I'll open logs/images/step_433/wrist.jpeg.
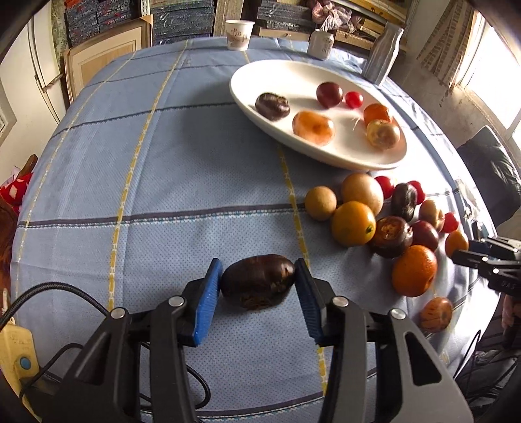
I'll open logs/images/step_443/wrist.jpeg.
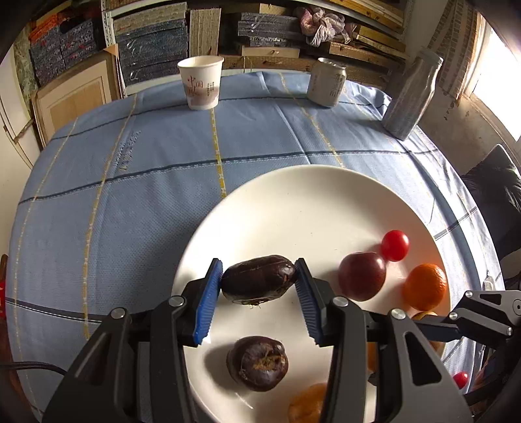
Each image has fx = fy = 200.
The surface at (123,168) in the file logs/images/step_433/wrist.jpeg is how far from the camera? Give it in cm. 17.1 cm
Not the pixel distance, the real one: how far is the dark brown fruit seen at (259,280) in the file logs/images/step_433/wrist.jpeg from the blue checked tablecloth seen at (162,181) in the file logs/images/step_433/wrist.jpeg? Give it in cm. 13.0 cm
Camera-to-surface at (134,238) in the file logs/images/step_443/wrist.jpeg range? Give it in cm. 16.5 cm
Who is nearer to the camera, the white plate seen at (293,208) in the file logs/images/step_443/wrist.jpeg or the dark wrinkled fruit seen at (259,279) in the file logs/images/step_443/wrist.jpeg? the dark wrinkled fruit
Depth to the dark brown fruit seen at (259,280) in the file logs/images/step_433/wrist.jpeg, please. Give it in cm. 10.2 cm
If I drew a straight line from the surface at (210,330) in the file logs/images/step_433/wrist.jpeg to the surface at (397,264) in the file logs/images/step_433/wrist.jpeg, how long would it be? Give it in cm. 15.9 cm
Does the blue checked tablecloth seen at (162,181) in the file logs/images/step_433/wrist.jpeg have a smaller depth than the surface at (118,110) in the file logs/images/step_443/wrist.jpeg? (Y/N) Y
